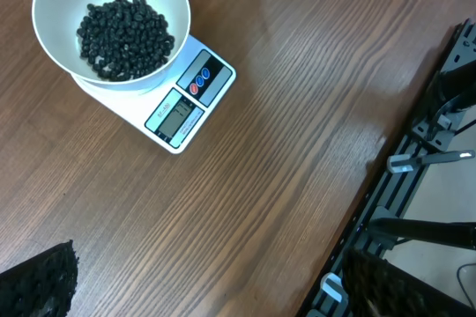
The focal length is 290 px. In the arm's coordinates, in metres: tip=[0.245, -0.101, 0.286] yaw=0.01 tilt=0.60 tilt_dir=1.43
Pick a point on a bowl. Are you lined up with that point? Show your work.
Bowl: pixel (47, 44)
Where the gripper would land, going straight down: (191, 214)
Error right in the picture ≈ -0.157 m
Error up in the picture ≈ 0.181 m
Picture right, in the arm's axes = (cos(yaw), sin(yaw)) = (cos(0.01), sin(0.01)) = (1.000, 0.010)
Picture up, in the arm's axes = (-sin(yaw), cos(yaw)) = (-0.010, 1.000)
Move = error right × picture right + error up × picture up = -0.157 × (1.000, 0.010) + 0.181 × (-0.010, 1.000) = (-0.159, 0.179) m
New position = tip + move = (0.245, -0.101) + (-0.159, 0.179) = (0.086, 0.078) m
Length of the move = √((-0.159)² + 0.179²) = 0.239 m
Lined up (within 0.02 m)? 0.239 ≥ 0.02, so no
